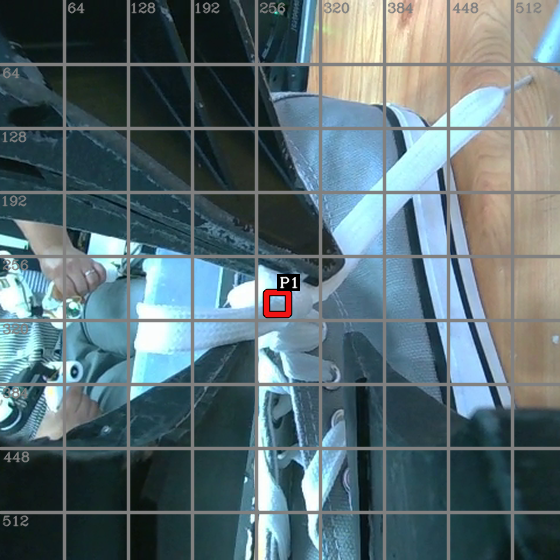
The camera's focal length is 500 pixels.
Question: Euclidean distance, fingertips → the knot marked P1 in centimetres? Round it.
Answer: About 2 cm from the knot marked P1.

